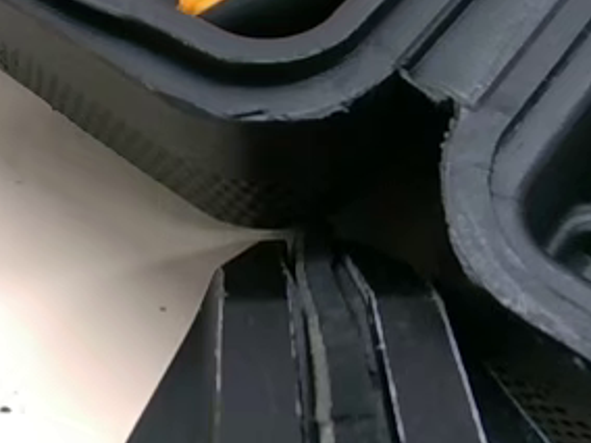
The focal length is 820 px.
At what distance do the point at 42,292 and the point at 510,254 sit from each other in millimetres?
61

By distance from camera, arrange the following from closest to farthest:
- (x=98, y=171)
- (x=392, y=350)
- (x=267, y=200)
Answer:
(x=392, y=350) < (x=267, y=200) < (x=98, y=171)

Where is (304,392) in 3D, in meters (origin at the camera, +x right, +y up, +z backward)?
(0.001, -0.013, -0.062)

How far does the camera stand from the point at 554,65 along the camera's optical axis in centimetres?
7.9

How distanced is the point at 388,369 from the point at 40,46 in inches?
2.16

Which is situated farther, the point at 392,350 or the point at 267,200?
the point at 267,200

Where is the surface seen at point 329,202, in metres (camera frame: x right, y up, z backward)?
(0.004, 0.002, -0.090)

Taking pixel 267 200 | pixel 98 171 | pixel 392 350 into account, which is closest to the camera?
pixel 392 350

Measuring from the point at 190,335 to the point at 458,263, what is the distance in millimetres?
23

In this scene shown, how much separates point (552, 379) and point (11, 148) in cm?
7.8

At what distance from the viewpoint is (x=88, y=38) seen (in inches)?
3.20

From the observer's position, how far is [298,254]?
7.5cm

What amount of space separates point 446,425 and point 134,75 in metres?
0.044

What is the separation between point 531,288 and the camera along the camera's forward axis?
0.212ft

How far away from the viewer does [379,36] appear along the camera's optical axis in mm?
79

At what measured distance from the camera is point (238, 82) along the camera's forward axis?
76mm

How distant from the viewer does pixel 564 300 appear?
64 mm

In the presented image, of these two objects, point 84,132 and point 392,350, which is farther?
point 84,132

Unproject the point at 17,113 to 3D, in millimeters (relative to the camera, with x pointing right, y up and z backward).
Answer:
(-39, 15, -115)

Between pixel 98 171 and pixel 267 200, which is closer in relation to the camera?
pixel 267 200

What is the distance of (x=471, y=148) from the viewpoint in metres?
0.072

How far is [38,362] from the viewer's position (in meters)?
0.097

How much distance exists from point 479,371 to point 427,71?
2.9cm
